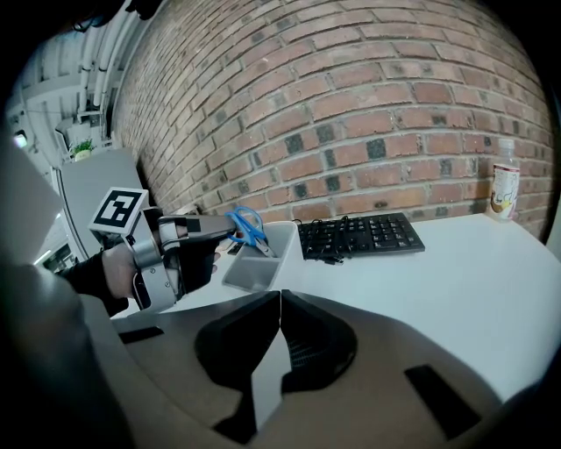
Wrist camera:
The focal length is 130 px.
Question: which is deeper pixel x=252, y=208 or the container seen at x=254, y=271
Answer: Pixel x=252, y=208

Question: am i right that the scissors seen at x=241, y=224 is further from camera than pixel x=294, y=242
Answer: Yes

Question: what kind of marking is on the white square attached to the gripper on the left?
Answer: it has a black and white blocky square marker pattern, kind of like a simple qr code.

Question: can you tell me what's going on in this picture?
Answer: a hand-held gripper on the left is at a gray tray with blue-handled scissors, on a white table with a black keyboard and a bottle against a brick wall.

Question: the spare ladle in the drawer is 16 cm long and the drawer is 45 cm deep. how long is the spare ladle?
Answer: the spare ladle is 16 cm long.

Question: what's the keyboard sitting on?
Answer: the white table

